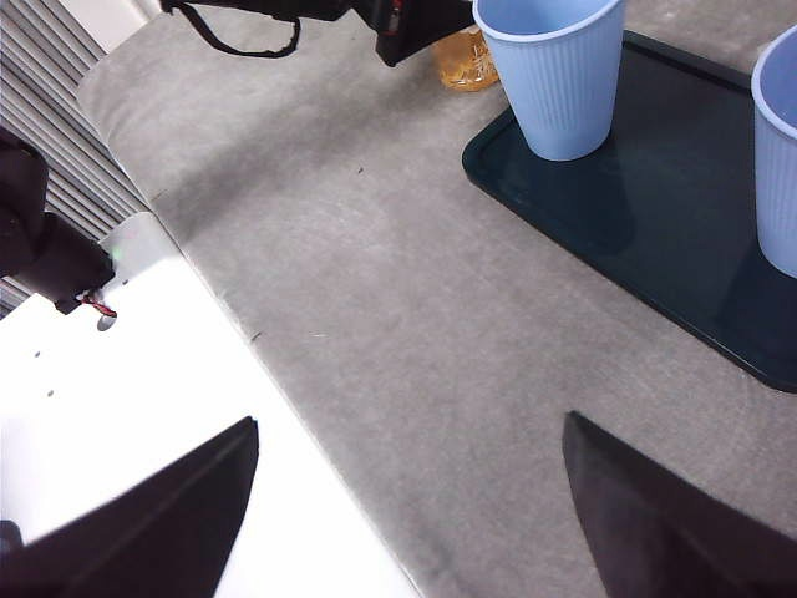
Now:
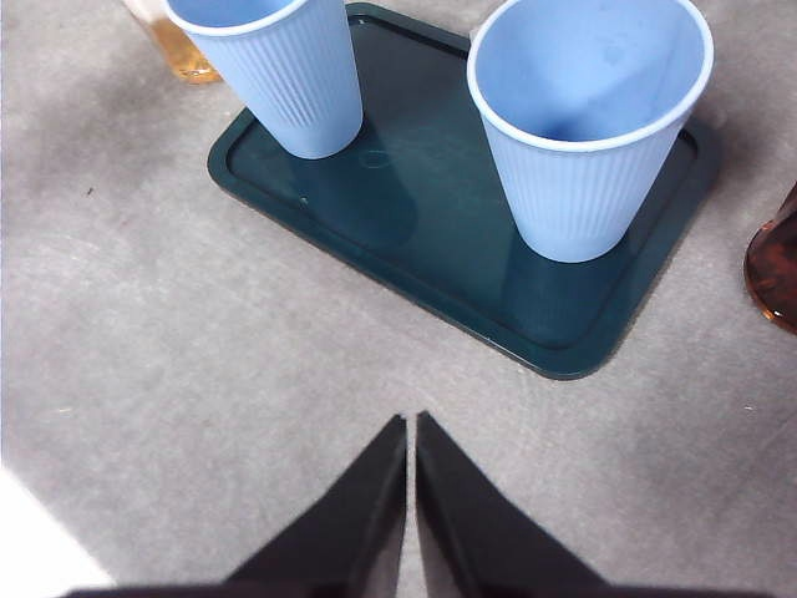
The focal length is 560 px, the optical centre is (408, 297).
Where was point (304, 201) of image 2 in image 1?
[541, 196]
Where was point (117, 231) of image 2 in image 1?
[378, 204]
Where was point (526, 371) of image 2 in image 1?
[748, 378]
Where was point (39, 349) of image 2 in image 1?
[306, 286]
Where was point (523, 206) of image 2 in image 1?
[777, 214]
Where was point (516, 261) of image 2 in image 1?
[751, 271]
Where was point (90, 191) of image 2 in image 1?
[360, 170]
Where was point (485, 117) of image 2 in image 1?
[763, 118]
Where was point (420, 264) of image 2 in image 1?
[649, 264]
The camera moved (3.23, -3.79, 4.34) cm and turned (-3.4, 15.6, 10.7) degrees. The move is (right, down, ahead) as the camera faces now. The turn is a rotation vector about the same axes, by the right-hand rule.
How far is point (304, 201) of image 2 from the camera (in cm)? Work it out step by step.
Same point in image 1: (541, 196)
Lens distortion: small
With the camera's turn undone = (541, 196) rotated by (3.4, -15.6, -10.7) degrees = (364, 155)
Disparity in x = 364 − 304 = 60 px
Pixels from centre = 364 − 408 = -44 px
Depth = (focal length × move right − pixels from centre × move ahead) / disparity = (560 × 3.23 − (-44) × 4.34) / 60 = (1808.8 − (-190.96)) / 60 = 1999.76 / 60 = 33.3 cm
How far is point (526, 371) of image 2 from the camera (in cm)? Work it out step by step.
Same point in image 1: (748, 378)
Lens distortion: small
With the camera's turn undone = (748, 378) rotated by (3.4, -15.6, -10.7) degrees = (570, 293)
Disparity in y = 293 − 371 = -78 px
Pixels from centre = 293 − 297 = -4 px
Depth = (focal length × move down − pixels from centre × move ahead) / disparity = (560 × (-3.79) − (-4) × 4.34) / (-78) = (-2122.4 − (-17.36)) / (-78) = -2105.04 / (-78) = 27.0 cm
